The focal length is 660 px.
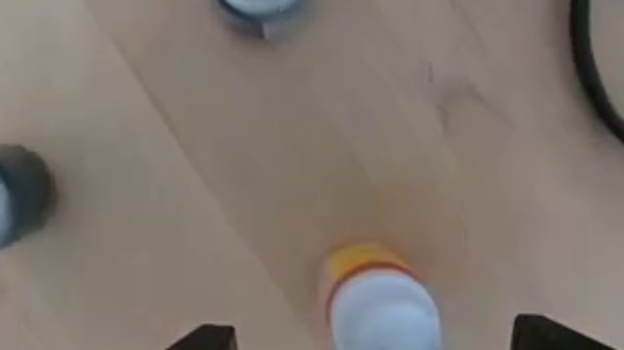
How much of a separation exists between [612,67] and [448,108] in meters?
0.034

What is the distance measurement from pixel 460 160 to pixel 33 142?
84 mm

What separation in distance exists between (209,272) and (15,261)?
38 millimetres

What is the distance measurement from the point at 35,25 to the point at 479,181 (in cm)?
9.1

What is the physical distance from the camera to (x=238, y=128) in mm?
129

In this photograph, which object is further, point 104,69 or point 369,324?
point 104,69

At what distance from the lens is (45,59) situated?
0.413ft

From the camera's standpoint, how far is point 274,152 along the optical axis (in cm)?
13.0

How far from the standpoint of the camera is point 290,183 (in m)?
0.131

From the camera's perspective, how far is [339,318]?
0.101 metres

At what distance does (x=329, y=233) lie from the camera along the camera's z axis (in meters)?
0.132

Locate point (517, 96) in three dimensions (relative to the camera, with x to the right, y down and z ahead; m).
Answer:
(0.041, -0.016, 0.133)

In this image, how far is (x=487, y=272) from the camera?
135mm

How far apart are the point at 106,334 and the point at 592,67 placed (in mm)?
111

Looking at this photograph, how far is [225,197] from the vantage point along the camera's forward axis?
0.427ft

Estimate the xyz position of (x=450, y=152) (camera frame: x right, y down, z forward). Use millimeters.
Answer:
(28, -4, 133)

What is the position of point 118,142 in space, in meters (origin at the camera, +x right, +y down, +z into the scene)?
(-0.037, -0.006, 0.128)

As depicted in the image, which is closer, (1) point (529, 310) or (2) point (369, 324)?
(2) point (369, 324)

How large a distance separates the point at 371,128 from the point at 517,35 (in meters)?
0.034

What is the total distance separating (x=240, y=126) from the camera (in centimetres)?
12.9
